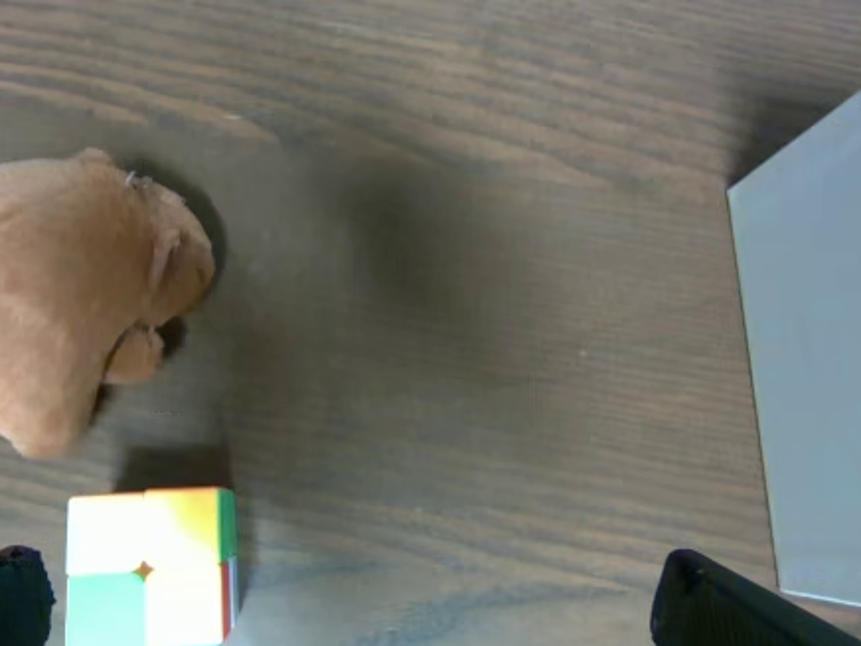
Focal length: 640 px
Input: Suppose the image were accidentally flipped top-to-bottom. On which side of centre would the brown plush toy then be, left or right?
Output: Left.
Input: Cropping away the lower part of the picture bit by bit, which of the small coloured puzzle cube near (151, 540) or the brown plush toy is the last to remain?
Output: The brown plush toy.
Input: If the photo were mistakenly rotated 180 degrees and then flipped left-to-right, which side of centre would the brown plush toy be on, right or left?
Output: Left.
